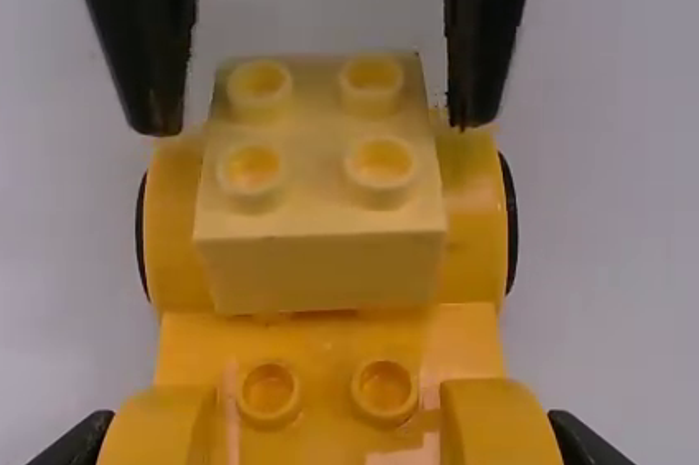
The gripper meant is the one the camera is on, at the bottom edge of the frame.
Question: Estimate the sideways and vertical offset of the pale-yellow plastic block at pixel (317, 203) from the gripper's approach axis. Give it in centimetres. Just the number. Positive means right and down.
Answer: -0.1, -3.7

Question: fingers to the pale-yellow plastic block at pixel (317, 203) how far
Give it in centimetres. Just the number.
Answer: 3.8

